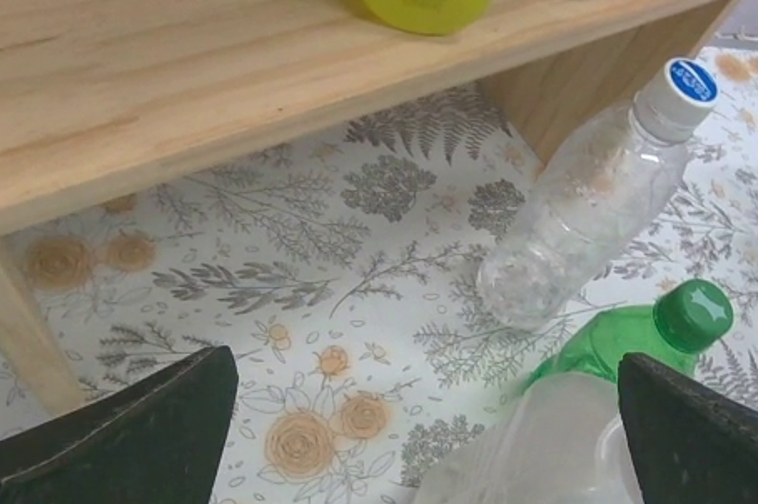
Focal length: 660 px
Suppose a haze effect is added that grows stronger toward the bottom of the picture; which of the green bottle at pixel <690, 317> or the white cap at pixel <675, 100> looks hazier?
The green bottle.
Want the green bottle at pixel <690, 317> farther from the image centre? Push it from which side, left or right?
Left.
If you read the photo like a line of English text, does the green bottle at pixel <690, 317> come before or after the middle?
After.
